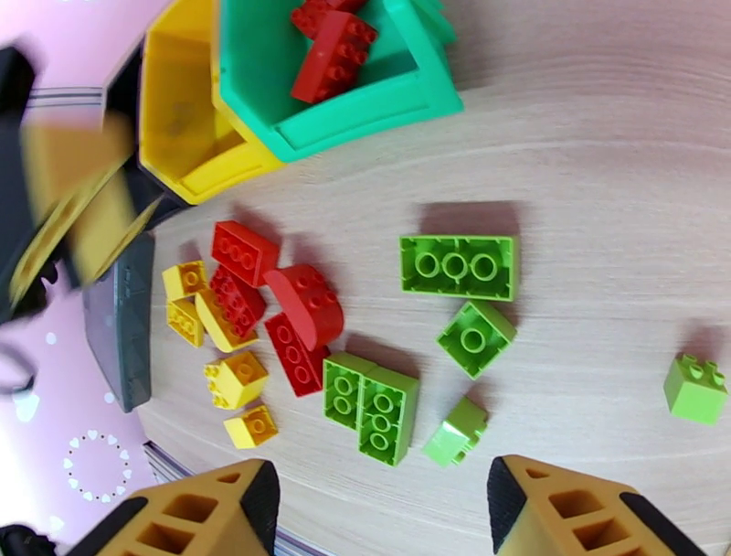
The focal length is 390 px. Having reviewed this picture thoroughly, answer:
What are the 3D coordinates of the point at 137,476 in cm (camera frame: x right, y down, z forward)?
(-52.1, 40.8, 62.3)

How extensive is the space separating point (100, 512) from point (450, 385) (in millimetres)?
813

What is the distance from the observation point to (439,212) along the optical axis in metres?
0.219

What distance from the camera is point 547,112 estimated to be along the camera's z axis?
0.173 metres

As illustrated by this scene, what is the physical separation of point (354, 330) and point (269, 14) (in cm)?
23.5

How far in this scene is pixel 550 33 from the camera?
0.159 metres

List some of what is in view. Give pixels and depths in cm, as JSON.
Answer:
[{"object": "legos", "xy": [460, 266], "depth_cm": 20.3}, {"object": "table", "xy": [594, 137], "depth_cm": 16.3}]

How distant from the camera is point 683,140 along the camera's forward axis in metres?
0.134

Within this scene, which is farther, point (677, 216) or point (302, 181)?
point (302, 181)

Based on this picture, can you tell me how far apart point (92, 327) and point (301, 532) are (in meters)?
0.459

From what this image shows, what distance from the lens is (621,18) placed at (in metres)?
0.132

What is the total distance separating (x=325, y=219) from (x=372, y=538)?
0.290 m

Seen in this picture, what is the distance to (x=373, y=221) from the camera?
244 millimetres

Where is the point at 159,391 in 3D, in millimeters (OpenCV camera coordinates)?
(-334, 159, 501)

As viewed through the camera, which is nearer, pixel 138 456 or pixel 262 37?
pixel 262 37

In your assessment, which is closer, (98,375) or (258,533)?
(258,533)

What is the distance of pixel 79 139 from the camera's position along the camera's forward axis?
8.6 cm

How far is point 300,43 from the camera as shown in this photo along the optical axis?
23.1 cm
